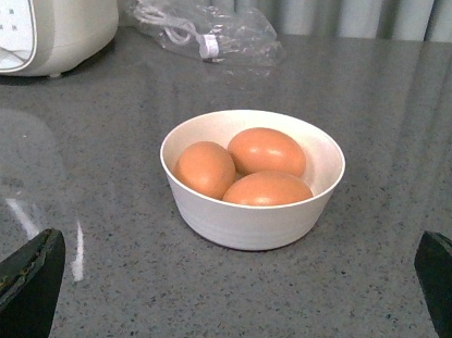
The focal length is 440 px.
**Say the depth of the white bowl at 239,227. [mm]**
250 mm.

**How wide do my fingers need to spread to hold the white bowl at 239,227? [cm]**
10.5 cm.

